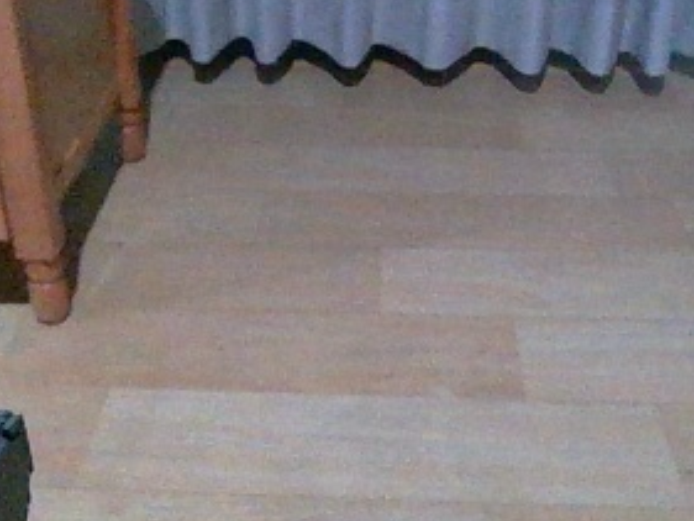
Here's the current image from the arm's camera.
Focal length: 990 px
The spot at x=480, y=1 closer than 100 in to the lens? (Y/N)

Y.

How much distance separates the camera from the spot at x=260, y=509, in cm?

80.0 cm.

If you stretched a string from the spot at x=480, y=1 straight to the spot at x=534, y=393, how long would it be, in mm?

643 mm.

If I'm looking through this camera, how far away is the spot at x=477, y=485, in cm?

82.3 cm.

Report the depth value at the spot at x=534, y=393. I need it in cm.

91.7 cm.

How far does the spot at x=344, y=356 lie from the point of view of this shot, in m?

0.963 m.

